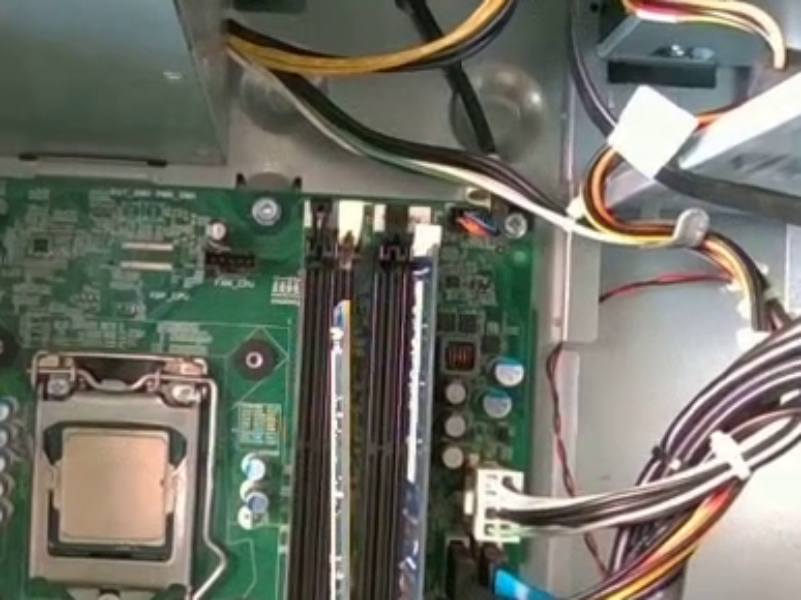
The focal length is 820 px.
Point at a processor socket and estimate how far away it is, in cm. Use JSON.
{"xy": [123, 447], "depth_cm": 23.2}
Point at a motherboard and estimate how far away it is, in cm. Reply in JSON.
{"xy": [21, 410], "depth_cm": 23.5}
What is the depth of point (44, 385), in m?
0.23
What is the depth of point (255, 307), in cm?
23.9
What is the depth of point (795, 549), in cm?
26.1
